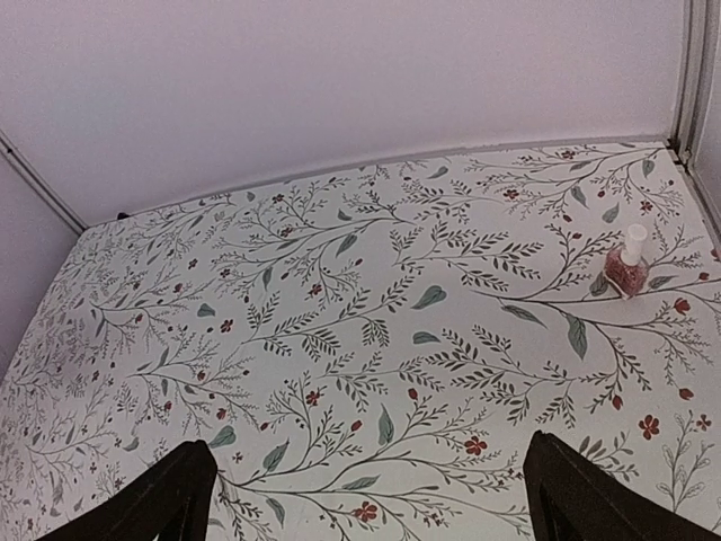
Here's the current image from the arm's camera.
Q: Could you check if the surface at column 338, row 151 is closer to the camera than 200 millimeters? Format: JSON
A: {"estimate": false}
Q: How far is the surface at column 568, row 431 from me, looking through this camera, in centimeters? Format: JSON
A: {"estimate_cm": 22.1}
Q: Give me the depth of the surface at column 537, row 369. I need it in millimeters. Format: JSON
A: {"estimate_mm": 257}
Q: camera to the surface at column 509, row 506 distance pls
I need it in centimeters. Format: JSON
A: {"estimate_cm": 20.6}
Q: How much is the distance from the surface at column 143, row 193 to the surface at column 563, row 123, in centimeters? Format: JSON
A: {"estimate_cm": 71.0}
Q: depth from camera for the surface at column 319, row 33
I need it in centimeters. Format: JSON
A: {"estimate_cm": 37.1}
